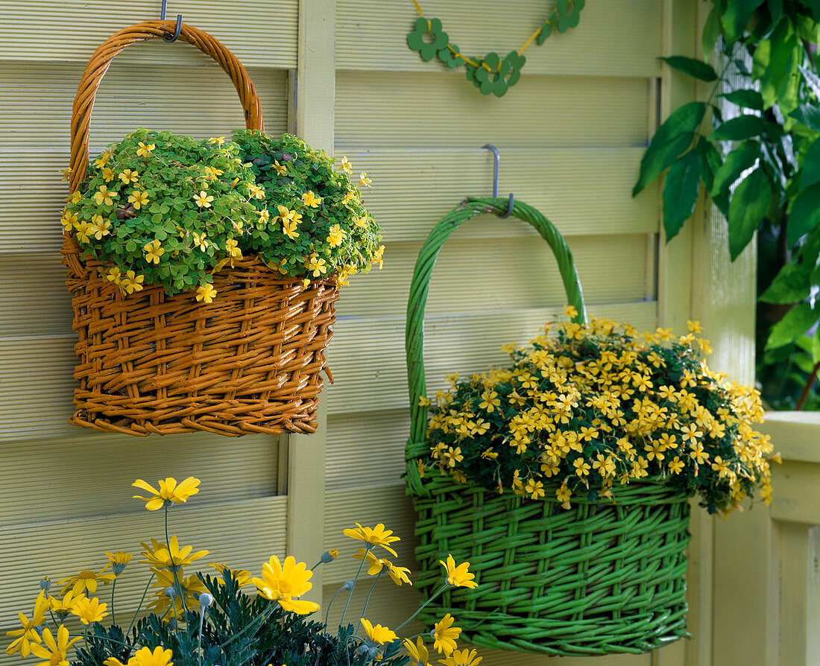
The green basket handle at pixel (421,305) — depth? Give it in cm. 120.7
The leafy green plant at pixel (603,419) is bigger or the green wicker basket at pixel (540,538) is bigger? green wicker basket
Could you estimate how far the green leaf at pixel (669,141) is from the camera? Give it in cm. 137.5
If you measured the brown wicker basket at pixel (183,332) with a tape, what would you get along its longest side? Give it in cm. 33.8
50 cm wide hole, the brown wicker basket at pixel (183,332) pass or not yes
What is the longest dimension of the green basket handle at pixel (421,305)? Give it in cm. 29.2
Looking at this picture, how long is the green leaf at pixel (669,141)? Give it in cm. 12.6
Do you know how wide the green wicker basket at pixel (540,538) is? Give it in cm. 24.2
